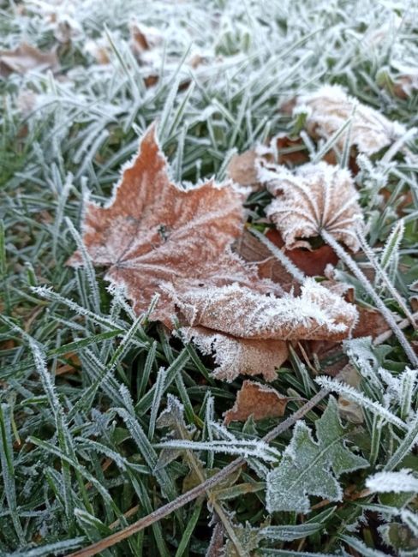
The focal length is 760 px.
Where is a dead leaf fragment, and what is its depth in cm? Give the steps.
Position in the image: (163, 232)
Opposite edges: (84, 217), (255, 272)
Size in pixels = √((255 − 84)² + (272 − 217)²) = 180 px
Real size ≈ 8.5 cm
Distance from the camera = focal length × real size ÷ size in pixels = 760 × 8.5 ÷ 180 = 35.9 cm
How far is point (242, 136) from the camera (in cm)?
42.1
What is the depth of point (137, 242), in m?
0.359
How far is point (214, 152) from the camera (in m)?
0.409
